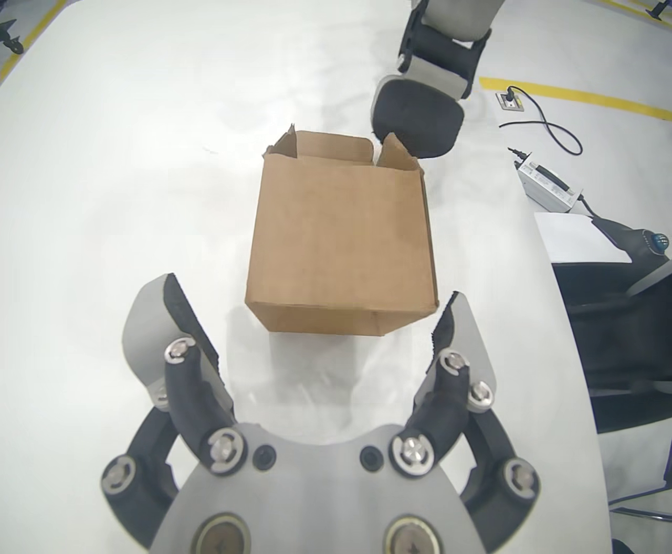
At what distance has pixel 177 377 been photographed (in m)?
0.07

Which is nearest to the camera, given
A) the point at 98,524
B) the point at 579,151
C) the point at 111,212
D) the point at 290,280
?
the point at 290,280

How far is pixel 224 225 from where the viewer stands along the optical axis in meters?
0.20

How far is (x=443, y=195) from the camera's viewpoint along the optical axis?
22.9cm

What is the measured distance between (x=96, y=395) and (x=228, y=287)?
0.11 meters

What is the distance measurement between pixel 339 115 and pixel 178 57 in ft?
0.68

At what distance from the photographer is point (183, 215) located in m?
0.20

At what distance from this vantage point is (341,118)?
0.823 feet

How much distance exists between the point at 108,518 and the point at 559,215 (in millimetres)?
844

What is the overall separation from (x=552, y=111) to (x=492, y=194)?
1553 mm

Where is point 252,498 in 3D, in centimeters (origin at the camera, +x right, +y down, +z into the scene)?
(-1.4, 4.5, 5.0)

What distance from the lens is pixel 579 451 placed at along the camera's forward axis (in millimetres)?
159

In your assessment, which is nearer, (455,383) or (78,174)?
(455,383)

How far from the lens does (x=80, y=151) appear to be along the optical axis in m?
0.22

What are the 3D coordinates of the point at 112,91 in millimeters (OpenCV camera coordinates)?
(-225, -206, 249)

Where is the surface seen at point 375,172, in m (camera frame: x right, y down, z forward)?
(0.026, -0.052, 0.120)

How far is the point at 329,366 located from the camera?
16.9 centimetres

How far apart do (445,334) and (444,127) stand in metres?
0.13

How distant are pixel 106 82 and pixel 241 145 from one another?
0.627 ft

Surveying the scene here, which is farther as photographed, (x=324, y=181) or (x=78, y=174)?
(x=78, y=174)

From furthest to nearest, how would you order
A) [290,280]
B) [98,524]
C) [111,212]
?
[111,212] → [98,524] → [290,280]

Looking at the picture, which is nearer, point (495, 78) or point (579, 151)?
point (579, 151)

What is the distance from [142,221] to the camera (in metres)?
0.20
